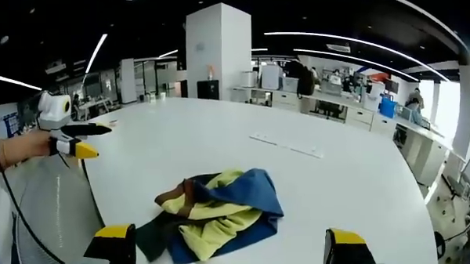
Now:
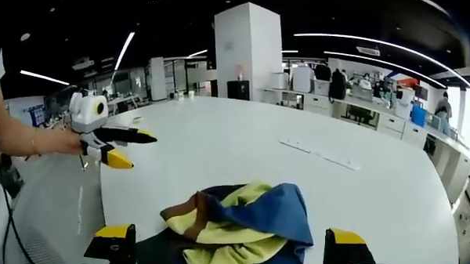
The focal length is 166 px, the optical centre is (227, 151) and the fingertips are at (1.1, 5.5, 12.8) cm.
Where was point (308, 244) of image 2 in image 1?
[279, 214]
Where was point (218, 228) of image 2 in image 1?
[204, 207]
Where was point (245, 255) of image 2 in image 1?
[229, 225]
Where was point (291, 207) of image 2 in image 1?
[261, 186]
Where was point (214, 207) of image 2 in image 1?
[199, 190]
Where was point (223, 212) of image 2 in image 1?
[207, 193]
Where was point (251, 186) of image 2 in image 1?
[227, 172]
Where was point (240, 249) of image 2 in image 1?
[224, 221]
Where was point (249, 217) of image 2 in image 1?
[228, 194]
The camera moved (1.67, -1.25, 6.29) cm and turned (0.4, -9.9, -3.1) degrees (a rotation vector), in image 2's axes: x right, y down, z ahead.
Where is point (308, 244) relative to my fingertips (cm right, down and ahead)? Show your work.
Match in image 1: (279, 214)
Lens distortion: too large to triangulate
Depth: about 20.1 cm
Right of the camera: about 12.2 cm
Down from the camera: about 14.0 cm
From the fingertips = (right, down, depth) - fingertips = (12.2, 14.0, 20.1) - (1.1, 5.5, 12.8) = (11.1, 8.5, 7.3) cm
Between the fingers? no
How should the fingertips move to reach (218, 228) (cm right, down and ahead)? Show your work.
Match in image 1: (204, 207)
Lens distortion: too large to triangulate
Depth: about 22.7 cm
Right of the camera: about -1.4 cm
Down from the camera: about 11.4 cm
From the fingertips = (right, down, depth) - fingertips = (-1.4, 11.4, 22.7) - (1.1, 5.5, 12.8) = (-2.5, 5.9, 9.9) cm
Between the fingers? no
